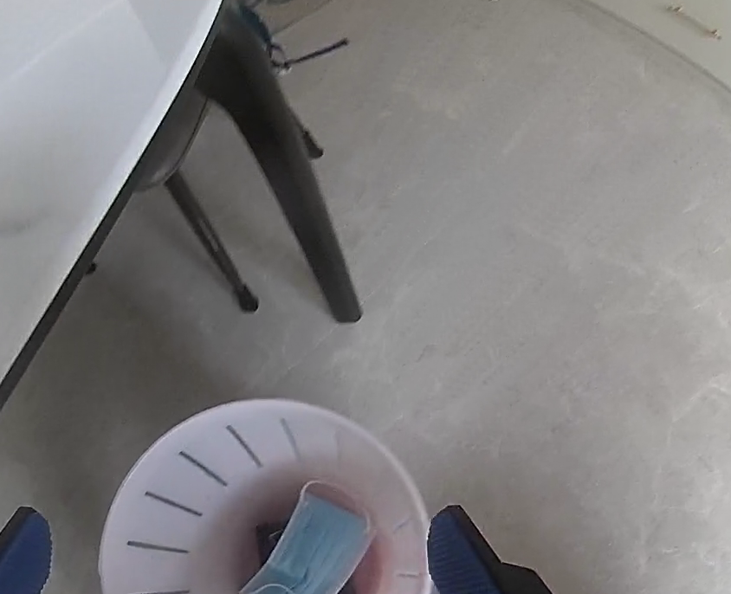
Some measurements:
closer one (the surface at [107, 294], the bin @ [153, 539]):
the bin @ [153, 539]
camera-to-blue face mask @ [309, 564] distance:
48.1 cm
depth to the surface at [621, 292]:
99.0 cm
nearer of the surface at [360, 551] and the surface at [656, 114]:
the surface at [360, 551]
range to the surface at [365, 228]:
109.4 cm
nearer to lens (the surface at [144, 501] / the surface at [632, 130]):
the surface at [144, 501]
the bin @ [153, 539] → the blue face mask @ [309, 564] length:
16.7 cm
